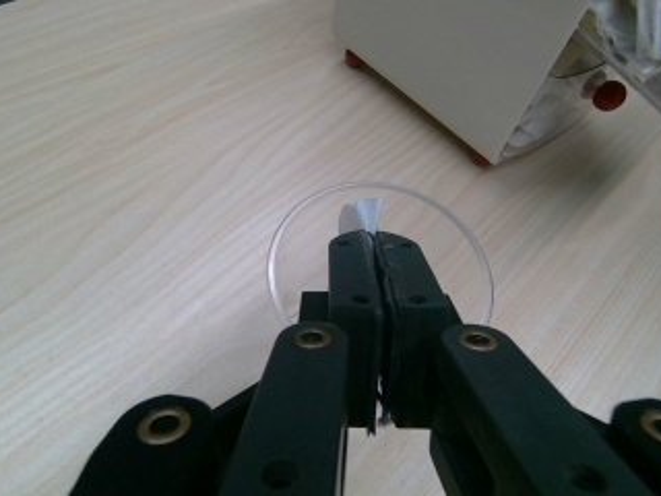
### Measure the straight-line distance from the spot at (360, 213) to the spot at (465, 422). Answer in centimetres.
The distance separating the spot at (360, 213) and the spot at (465, 422) is roughly 8.8 centimeters.

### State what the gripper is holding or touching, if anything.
The gripper is holding a small, thin white piece of material between its fingertips.

### How far is the spot at (360, 213) from me, looking through this camera in centimetres?
The spot at (360, 213) lies at roughly 14.5 centimeters from the camera.

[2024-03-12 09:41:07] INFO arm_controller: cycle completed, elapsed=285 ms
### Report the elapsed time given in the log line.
285 ms

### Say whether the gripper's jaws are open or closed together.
Closed together

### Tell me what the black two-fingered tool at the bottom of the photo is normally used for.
It is normally used for grasping and moving objects.

